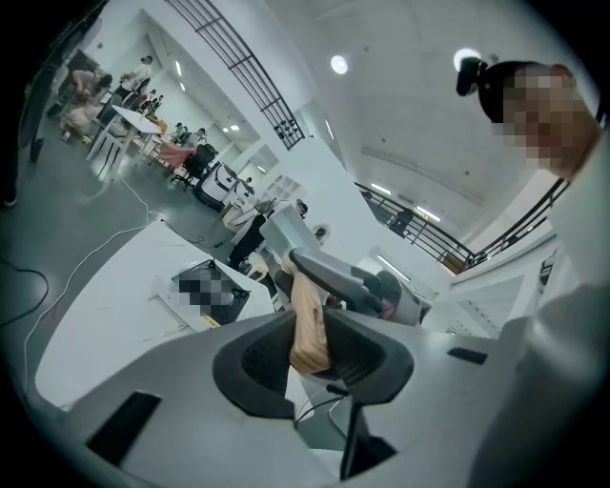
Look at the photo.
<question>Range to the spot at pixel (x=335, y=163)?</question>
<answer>About 9.5 feet.</answer>
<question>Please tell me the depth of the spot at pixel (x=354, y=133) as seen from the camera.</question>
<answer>About 14.7 feet.</answer>
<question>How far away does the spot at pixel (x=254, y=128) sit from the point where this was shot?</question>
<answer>About 9.9 feet.</answer>
